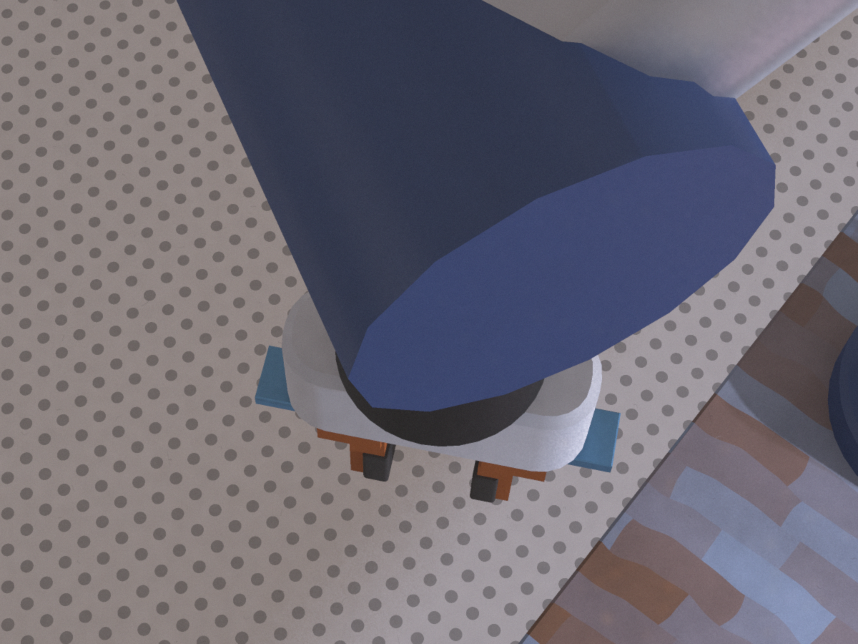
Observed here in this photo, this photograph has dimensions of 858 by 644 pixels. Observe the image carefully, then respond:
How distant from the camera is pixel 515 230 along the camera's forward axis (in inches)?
12.03

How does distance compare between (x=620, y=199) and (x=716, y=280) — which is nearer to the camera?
(x=620, y=199)

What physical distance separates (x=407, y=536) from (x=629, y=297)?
4.811 ft

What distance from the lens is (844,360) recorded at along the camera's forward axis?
88.7cm

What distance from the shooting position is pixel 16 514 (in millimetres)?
1818

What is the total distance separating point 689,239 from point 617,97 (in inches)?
2.14

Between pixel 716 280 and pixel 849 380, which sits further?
pixel 716 280

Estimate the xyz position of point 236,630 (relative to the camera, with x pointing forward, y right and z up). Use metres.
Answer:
(1.764, -0.217, -0.347)

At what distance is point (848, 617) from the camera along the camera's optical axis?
2.825 ft

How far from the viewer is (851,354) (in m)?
0.886

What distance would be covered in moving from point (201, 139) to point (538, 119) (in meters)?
1.754

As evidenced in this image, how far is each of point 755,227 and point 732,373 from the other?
0.570 metres

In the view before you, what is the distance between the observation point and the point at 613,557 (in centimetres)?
87.4

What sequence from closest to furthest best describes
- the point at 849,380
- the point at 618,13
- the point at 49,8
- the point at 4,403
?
the point at 618,13, the point at 849,380, the point at 4,403, the point at 49,8

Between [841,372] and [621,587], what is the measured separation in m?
0.174

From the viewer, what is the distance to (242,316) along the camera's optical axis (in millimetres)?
1919

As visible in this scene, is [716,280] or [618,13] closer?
[618,13]

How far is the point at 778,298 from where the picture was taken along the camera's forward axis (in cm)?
193.2

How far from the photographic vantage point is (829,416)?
0.903 metres

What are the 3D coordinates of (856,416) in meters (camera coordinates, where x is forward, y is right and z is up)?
(0.871, 0.237, -0.052)

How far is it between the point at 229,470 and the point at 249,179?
1.270ft

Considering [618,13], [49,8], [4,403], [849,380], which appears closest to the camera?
[618,13]

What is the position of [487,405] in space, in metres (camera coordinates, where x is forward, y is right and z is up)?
(0.453, 0.017, -0.024)
